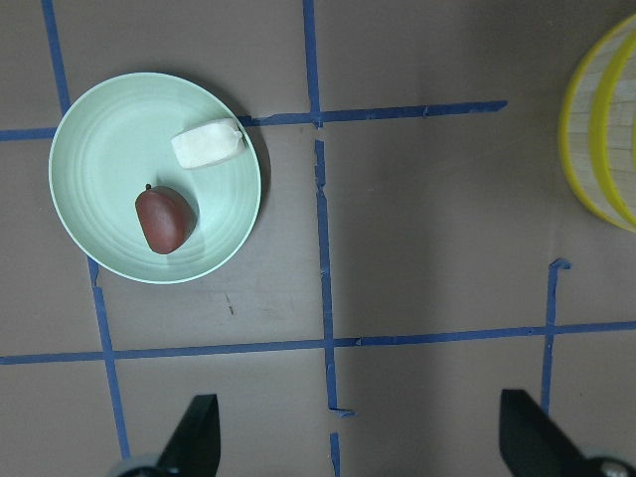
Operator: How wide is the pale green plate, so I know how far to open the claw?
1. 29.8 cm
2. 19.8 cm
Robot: 2
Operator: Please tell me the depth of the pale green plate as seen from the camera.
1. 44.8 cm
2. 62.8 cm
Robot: 1
